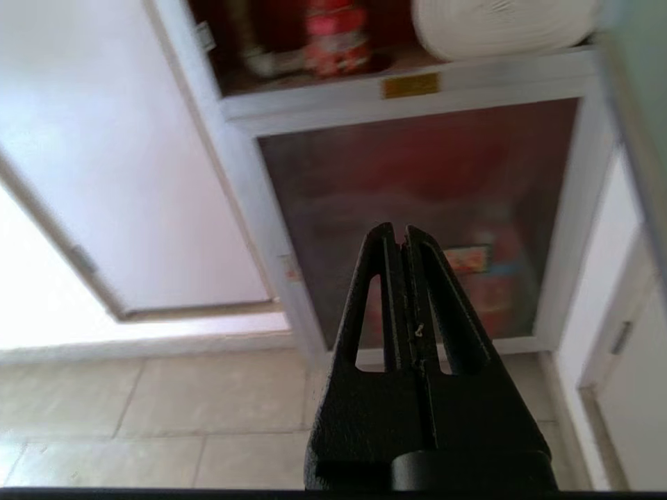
Q1. Check whether pixel column 73, row 423 lies at a greater depth than pixel column 518, row 65.
A1. yes

Q2. depth from camera for pixel column 466, row 194
Give it in mm.
A2. approx. 850 mm

Q3. Of pixel column 590, row 241 and pixel column 549, row 139, which has the smaller depth?
A3. pixel column 549, row 139

